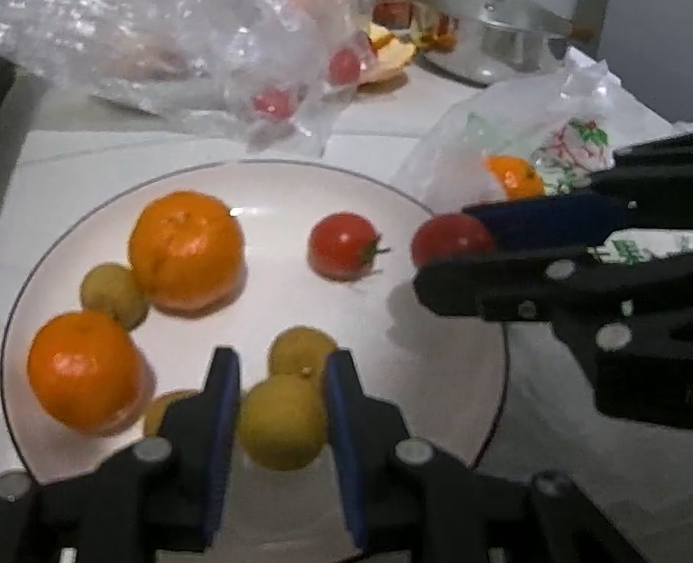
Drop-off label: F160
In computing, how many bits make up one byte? Eight bits.
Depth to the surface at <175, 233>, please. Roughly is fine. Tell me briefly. Roughly 15 cm.
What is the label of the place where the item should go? F160
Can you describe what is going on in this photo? Dark gripper jaws are reaching over a pale, dark-rimmed plate that holds orange citrus fruits, small yellowish-brown round fruits and a red tomato. One set of jaws is around a yellowish round fruit, while another at the right holds a small red one. Clear and white plastic bags and a shiny metal container are in the background.
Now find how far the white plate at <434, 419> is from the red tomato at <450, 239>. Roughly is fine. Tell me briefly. Best guess: 6 cm.
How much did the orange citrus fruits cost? The photo can't tell us that.
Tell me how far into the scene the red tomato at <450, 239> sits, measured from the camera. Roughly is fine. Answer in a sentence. I'd estimate 14 cm.
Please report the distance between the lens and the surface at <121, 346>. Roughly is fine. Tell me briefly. Looks like 13 cm.
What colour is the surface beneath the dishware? White or pale grey.
